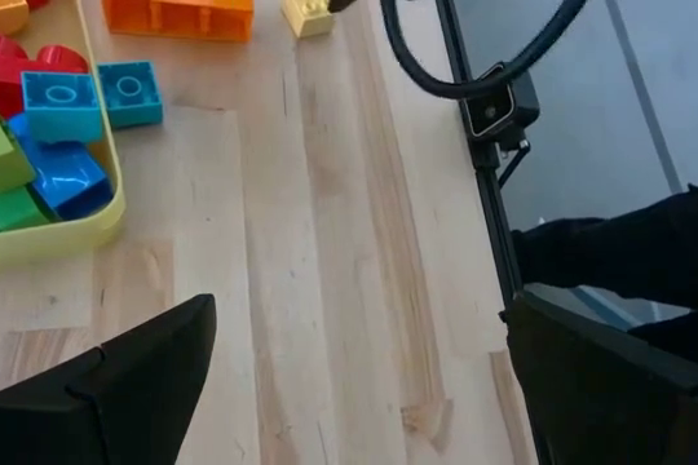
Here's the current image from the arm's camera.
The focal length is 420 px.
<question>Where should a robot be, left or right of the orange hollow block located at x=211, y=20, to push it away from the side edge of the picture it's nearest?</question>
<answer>left</answer>
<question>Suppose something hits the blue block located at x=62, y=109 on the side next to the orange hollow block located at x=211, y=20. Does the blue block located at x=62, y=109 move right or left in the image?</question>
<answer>left</answer>
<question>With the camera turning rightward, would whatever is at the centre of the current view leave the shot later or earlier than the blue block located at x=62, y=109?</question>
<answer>later</answer>
